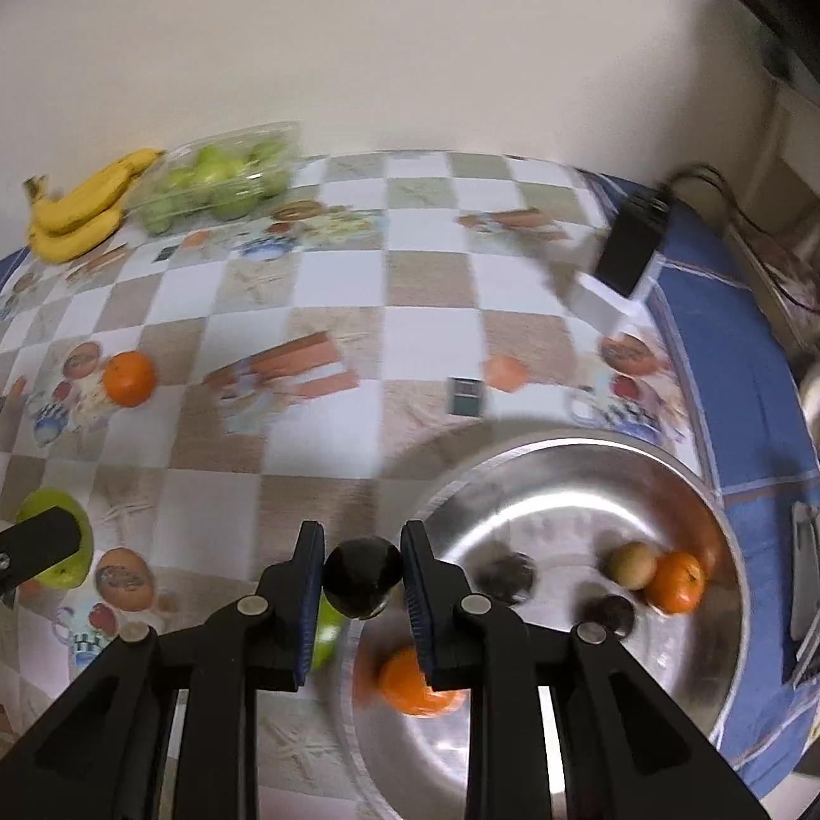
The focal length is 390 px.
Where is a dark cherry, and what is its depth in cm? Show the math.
Position in the image: (361, 573)
Edge pixels: (329, 556), (390, 592)
Span in the image = sqrt((390 - 329)^2 + (592 - 556)^2) = 71 px
True span: about 2.1 cm
Depth = focal length * true span / span in the image = 390 * 2.1 / 71 = 11.5 cm
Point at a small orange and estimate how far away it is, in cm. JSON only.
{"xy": [130, 377], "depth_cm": 22.6}
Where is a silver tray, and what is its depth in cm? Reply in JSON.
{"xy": [564, 496], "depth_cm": 18.7}
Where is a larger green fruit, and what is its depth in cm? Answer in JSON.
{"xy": [70, 571], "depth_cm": 11.4}
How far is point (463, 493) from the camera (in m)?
0.175
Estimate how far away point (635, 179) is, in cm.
31.8
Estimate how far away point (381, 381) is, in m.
0.234
